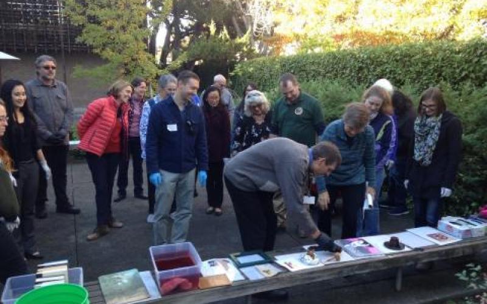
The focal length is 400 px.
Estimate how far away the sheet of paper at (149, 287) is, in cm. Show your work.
Edges: (148, 270), (151, 300)
Actual size across the line of sight: about 21.2 cm
Size in pixels = sqrt((151 - 148)^2 + (300 - 270)^2) = 30 px
Distance = focal length * actual size / size in pixels = 400 * 21.2 / 30 = 282.7 cm
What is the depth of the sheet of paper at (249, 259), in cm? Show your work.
Edges: (237, 261), (263, 257)
Actual size across the line of sight: about 20.6 cm
Size in pixels = sqrt((263 - 237)^2 + (261 - 257)^2) = 26 px
Distance = focal length * actual size / size in pixels = 400 * 20.6 / 26 = 316.9 cm
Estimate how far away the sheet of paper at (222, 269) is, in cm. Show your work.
Edges: (200, 268), (245, 278)
Actual size across the line of sight: about 34.6 cm
Size in pixels = sqrt((245 - 200)^2 + (278 - 268)^2) = 46 px
Distance = focal length * actual size / size in pixels = 400 * 34.6 / 46 = 300.9 cm
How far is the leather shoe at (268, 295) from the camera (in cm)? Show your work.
Edges: (252, 296), (288, 294)
Actual size across the line of sight: about 30.4 cm
Size in pixels = sqrt((288 - 252)^2 + (296 - 294)^2) = 36 px
Distance = focal length * actual size / size in pixels = 400 * 30.4 / 36 = 337.8 cm
